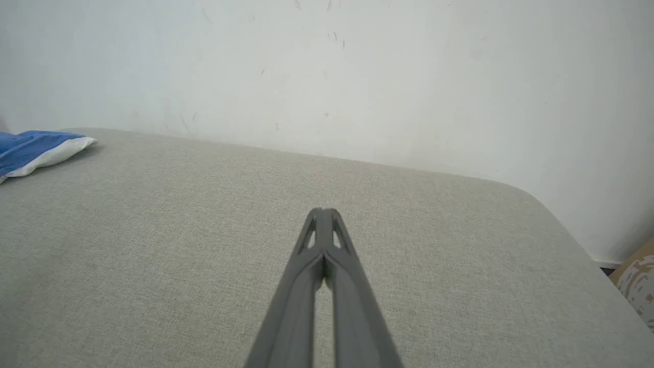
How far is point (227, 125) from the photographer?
66.8 centimetres

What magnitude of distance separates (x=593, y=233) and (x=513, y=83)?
0.55 m

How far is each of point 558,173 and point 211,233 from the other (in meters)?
0.78

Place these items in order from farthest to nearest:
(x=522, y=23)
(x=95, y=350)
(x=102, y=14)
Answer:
1. (x=102, y=14)
2. (x=522, y=23)
3. (x=95, y=350)

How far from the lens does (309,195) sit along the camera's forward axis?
0.38 metres

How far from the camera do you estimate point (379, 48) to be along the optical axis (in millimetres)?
517

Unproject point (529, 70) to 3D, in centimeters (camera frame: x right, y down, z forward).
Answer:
(41.2, -22.8, 49.5)

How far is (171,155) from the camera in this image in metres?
0.45

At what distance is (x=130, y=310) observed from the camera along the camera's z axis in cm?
22.2

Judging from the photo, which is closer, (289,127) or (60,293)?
(60,293)

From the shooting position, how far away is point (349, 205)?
0.36 metres

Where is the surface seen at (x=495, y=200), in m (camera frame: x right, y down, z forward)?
(0.297, 0.031, 0.438)

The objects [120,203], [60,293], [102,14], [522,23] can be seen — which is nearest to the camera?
[60,293]

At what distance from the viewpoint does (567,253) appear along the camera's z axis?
0.34m

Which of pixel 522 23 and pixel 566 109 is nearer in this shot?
pixel 522 23

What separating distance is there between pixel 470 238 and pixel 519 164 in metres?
0.41

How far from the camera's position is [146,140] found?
1.668 feet

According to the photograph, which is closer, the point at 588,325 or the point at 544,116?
the point at 588,325

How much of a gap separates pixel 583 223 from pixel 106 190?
43.01 inches

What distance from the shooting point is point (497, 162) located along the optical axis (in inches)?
24.22

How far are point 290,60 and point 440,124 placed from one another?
1.216 ft

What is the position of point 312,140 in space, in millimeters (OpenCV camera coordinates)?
(-35, -109, 655)

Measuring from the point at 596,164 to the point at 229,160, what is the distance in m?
0.84
